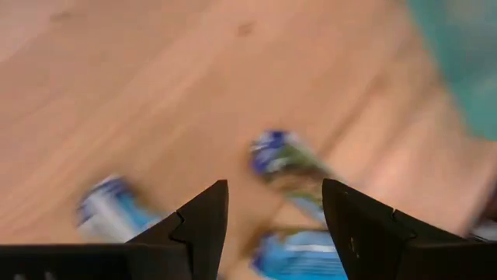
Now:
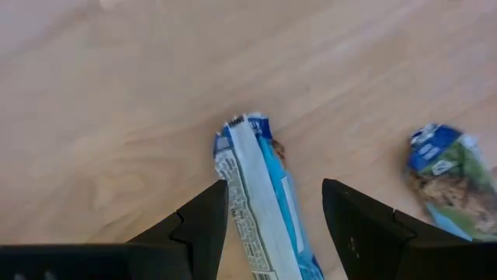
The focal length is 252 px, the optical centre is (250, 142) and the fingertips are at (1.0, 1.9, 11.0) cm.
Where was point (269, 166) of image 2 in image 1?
[135, 219]
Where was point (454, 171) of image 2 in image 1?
[290, 163]
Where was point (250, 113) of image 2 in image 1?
[107, 178]
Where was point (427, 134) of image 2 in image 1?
[268, 140]
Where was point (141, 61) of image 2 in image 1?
out of view
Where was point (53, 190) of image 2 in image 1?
out of view
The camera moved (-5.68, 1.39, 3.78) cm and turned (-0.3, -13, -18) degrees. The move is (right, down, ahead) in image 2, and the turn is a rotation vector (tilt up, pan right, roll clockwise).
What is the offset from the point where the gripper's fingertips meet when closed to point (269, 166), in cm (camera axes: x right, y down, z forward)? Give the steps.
Same point in image 1: (135, 219)
Lens distortion: small
With the camera's turn undone = (135, 219) rotated by (0.3, 13, 18) degrees = (182, 184)
Shift in x = 182 − 269 = -87 px
Pixels from centre = 182 − 250 = -68 px
Depth = (focal length × move right − pixels from centre × move ahead) ÷ shift = (252 × (-5.68) − (-68) × 3.78) ÷ (-87) = (-1431.36 − (-257.04)) ÷ (-87) = -1174.32 ÷ (-87) = 13.5 cm
Right of the camera = (x − centre x) × depth ÷ focal length = (269 − 250) × 13.5 ÷ 252 = 1.0 cm
Down from the camera = (y − centre y) × depth ÷ focal length = (166 − 142) × 13.5 ÷ 252 = 1.3 cm
From the fingertips = (right, down, depth) − fingertips = (1.0, 1.3, 13.5) − (1.0, 1.9, 11.0) = (0.0, -0.6, 2.5) cm
If I closed now, would that point be between the fingertips? no
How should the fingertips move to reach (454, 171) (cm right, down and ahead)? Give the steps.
Same point in image 1: (290, 163)
Lens distortion: small
With the camera's turn undone = (290, 163) rotated by (0.3, 13, 18) degrees = (342, 184)
Shift in x = 342 − 454 = -112 px
Pixels from centre = 342 − 250 = 92 px
Depth = (focal length × move right − pixels from centre × move ahead) ÷ shift = (252 × (-5.68) − 92 × 3.78) ÷ (-112) = (-1431.36 − 347.76) ÷ (-112) = -1779.12 ÷ (-112) = 15.9 cm
Right of the camera ≈ 13.1 cm
Down from the camera ≈ 1.8 cm
From the fingertips = (right, down, depth) − fingertips = (13.1, 1.8, 15.9) − (1.0, 1.9, 11.0) = (12.1, -0.1, 4.9) cm
If I closed now, would that point be between the fingertips? no
